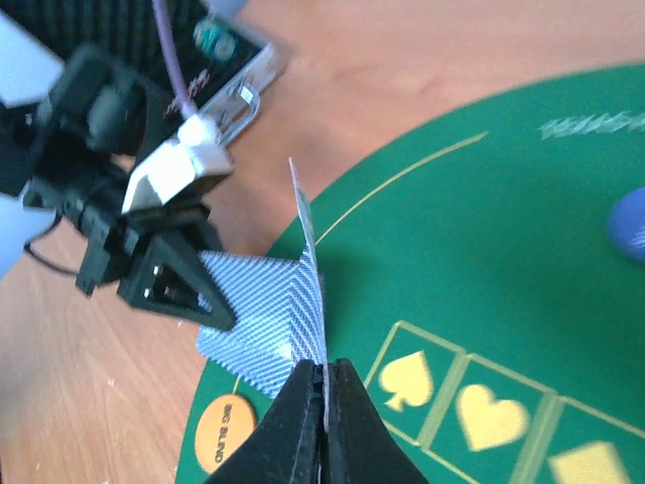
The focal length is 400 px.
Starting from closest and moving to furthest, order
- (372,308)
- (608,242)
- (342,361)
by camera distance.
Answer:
(342,361)
(608,242)
(372,308)

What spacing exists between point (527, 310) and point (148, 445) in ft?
0.912

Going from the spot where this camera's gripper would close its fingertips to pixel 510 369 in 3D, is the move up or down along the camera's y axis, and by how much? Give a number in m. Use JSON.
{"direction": "down", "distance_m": 0.033}

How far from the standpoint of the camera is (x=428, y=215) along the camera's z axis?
0.267m

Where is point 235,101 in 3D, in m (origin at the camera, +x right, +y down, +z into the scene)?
(-0.098, -0.156, 0.444)

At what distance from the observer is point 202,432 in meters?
0.266

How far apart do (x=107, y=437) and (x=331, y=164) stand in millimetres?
289

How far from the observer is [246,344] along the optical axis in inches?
10.50

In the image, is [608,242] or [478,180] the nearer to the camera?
[608,242]

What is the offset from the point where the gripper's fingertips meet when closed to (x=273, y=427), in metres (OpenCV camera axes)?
(-0.009, -0.003, -0.034)

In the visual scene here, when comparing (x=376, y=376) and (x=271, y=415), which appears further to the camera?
(x=376, y=376)

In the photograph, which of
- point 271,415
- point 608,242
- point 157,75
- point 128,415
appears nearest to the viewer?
point 271,415

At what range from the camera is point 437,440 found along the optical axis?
0.200 m

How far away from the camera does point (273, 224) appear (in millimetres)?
340

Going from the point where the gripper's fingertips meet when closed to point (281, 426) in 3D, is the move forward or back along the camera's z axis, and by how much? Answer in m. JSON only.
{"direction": "back", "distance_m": 0.034}

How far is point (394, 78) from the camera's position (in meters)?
0.356

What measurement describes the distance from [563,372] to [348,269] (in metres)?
0.140

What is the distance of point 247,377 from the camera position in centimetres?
26.5

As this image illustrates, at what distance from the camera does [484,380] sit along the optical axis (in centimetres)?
20.3

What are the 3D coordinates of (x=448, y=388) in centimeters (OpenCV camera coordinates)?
(6.8, 7.9, 20.9)

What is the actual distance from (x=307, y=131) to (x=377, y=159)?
0.317ft

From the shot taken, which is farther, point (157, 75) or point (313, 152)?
point (157, 75)

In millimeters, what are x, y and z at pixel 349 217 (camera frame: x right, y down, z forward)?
(21, -17, 300)

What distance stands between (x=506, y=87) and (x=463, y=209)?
0.108m

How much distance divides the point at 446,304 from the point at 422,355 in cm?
3.3

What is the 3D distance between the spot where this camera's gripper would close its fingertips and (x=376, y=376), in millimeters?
147

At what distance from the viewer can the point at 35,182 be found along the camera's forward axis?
0.941 ft
